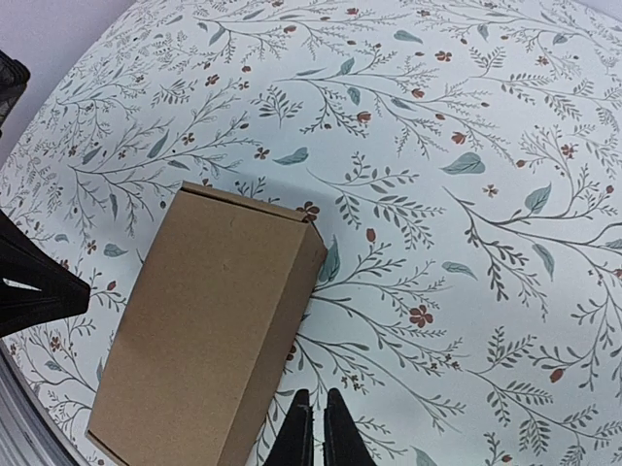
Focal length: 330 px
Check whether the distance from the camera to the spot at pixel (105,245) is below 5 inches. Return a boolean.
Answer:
False
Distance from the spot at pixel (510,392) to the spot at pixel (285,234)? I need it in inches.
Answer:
6.6
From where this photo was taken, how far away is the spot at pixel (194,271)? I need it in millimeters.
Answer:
176
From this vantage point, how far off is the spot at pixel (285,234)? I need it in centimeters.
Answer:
17.3
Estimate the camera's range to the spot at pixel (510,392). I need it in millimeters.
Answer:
161
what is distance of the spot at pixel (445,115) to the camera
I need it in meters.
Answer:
0.242
